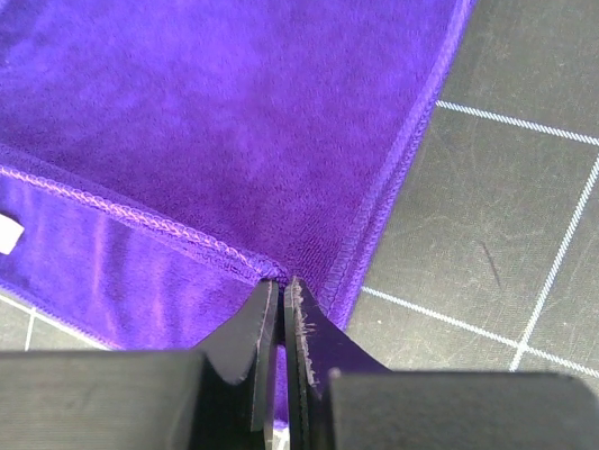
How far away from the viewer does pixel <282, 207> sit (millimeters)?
211 millimeters
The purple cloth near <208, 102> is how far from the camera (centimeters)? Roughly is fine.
24 centimeters
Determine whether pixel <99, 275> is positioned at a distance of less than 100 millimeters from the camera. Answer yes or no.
no
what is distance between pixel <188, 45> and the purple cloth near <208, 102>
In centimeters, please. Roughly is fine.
4 centimeters
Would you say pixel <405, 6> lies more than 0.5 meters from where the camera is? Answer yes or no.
no
